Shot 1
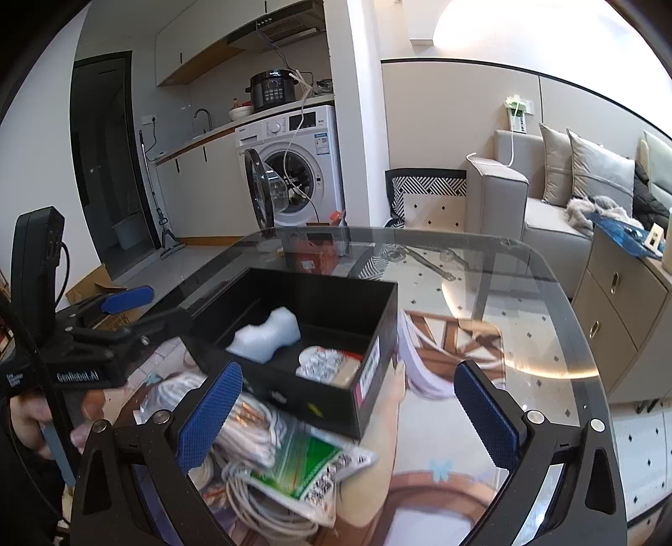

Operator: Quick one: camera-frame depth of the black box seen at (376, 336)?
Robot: 17.5 cm
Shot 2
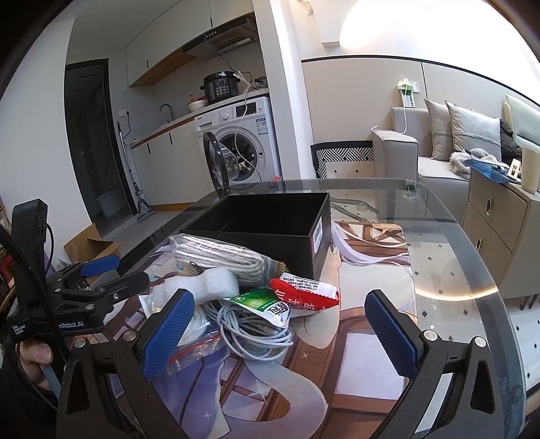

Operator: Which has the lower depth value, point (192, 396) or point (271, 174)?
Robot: point (192, 396)
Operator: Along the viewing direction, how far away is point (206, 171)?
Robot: 163.1 cm
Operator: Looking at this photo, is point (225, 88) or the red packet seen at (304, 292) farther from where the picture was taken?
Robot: point (225, 88)
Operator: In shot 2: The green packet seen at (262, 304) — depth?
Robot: 16.3 cm
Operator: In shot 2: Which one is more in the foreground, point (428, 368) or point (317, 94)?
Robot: point (428, 368)
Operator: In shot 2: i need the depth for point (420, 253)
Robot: 24.4 cm
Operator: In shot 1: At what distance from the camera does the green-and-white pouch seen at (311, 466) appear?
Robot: 13.6 cm
